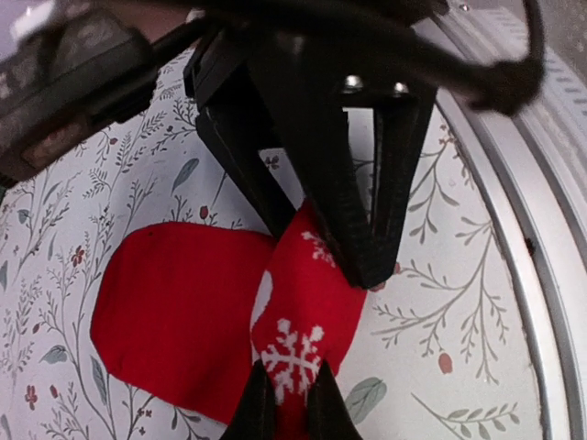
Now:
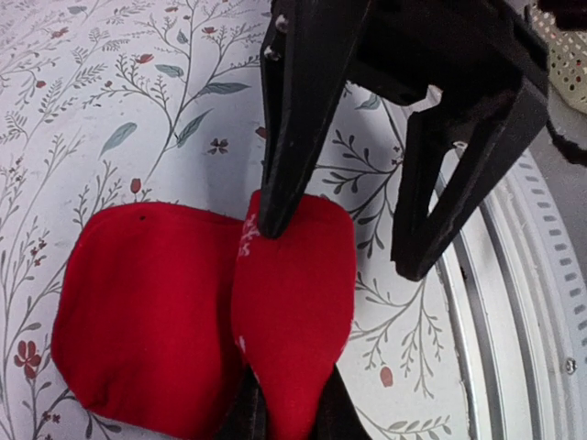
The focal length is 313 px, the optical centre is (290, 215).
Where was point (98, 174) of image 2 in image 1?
[172, 208]
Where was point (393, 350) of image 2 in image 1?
[451, 335]
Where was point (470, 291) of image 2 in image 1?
[538, 263]
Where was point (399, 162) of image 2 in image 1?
[447, 140]
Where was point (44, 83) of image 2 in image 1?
[116, 140]
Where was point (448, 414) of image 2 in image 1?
[516, 401]
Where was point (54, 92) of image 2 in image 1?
[126, 145]
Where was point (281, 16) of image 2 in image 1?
moved
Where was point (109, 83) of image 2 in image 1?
[170, 128]
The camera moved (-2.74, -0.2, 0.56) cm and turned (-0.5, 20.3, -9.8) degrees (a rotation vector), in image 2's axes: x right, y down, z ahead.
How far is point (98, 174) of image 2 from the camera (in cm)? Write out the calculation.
Match in image 1: (172, 208)
Lens distortion: too large to triangulate
Estimated depth ≈ 13.1 cm
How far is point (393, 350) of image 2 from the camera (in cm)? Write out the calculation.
Match in image 1: (451, 335)
Lens distortion: too large to triangulate
Estimated depth ≈ 11.4 cm
